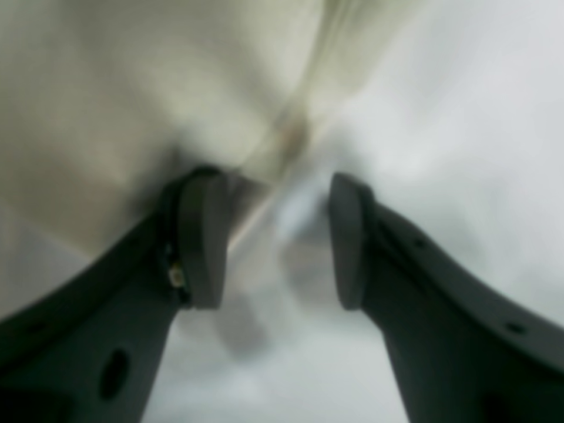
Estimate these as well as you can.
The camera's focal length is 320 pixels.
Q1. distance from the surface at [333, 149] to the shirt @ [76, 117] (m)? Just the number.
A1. 0.112

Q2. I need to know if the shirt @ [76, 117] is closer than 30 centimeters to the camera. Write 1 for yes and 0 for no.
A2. 1

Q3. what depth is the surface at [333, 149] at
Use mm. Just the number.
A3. 132

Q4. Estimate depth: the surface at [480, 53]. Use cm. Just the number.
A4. 12.4

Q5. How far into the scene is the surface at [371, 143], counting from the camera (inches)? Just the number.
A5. 5.1

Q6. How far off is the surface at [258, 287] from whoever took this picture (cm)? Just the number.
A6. 13.8

